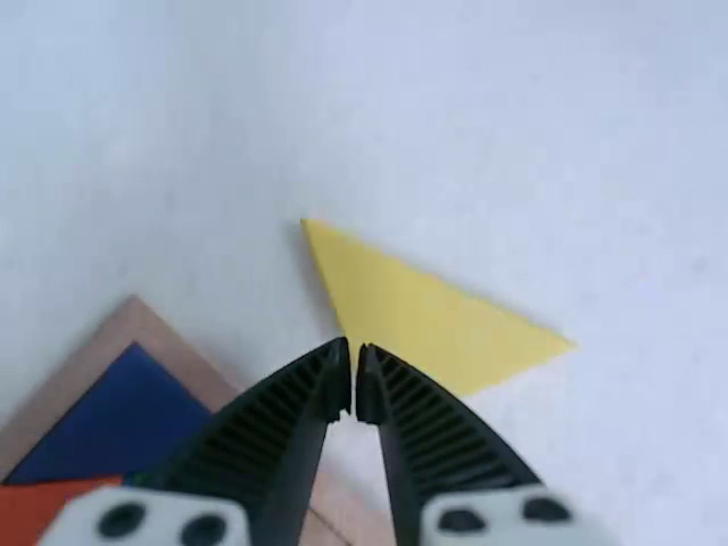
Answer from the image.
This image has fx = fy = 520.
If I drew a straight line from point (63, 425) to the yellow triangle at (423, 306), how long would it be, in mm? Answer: Close to 124 mm.
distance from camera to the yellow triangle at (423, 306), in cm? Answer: The depth is 18.3 cm.
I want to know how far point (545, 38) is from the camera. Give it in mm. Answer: It's about 207 mm away.
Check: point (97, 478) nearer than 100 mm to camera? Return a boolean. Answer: false
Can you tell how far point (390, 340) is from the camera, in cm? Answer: Roughly 18.0 cm.
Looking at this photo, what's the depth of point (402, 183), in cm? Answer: Point (402, 183) sits about 19.5 cm away.
